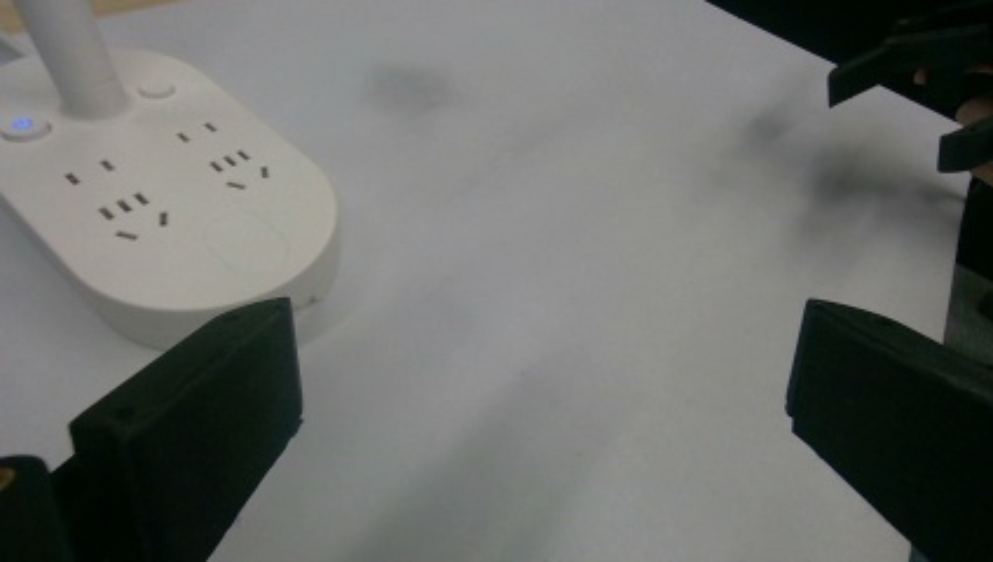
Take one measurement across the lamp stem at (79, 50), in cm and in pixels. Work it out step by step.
Physical span ≈ 2.3 cm
Edge pixels: (46, 67), (101, 40)
Span in pixels = √((101 - 46)² + (67 - 40)²) = 61 px
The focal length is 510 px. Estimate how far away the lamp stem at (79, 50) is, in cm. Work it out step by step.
Distance = focal length · physical span / span in pixels = 510 · 2.3 / 61 = 19.2 cm
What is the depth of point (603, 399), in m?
0.225
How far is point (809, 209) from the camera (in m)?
0.347
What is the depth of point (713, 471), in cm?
21.4
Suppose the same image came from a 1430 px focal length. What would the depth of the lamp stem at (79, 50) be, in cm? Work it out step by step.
Distance = focal length · physical span / span in pixels = 1430 · 2.3 / 61 = 53.9 cm
